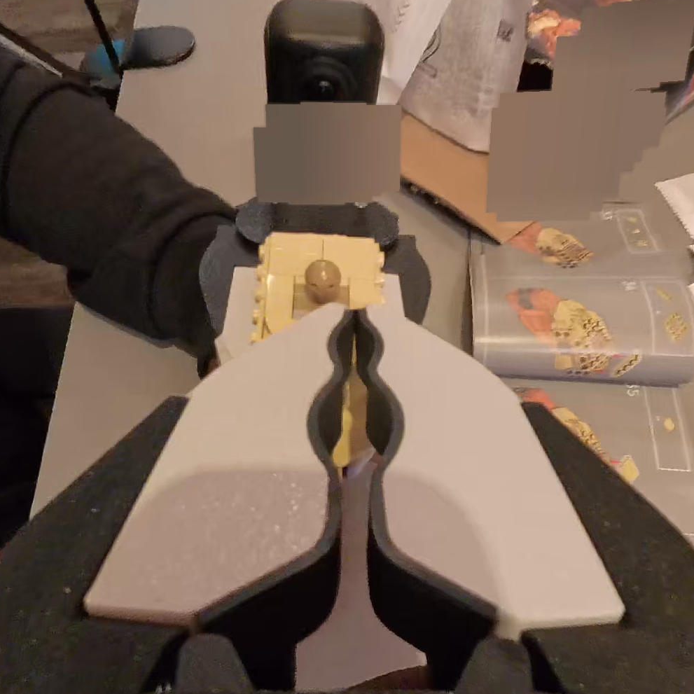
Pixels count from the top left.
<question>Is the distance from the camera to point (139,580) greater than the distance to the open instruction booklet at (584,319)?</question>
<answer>No</answer>
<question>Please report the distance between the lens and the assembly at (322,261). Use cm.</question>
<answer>Roughly 15.6 cm from the viewpoint.</answer>
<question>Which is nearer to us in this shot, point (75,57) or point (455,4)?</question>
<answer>The closer one is point (455,4).</answer>
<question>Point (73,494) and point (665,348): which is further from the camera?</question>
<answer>Point (665,348) is further away.</answer>
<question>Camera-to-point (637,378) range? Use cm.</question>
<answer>33.1 cm from the camera.</answer>
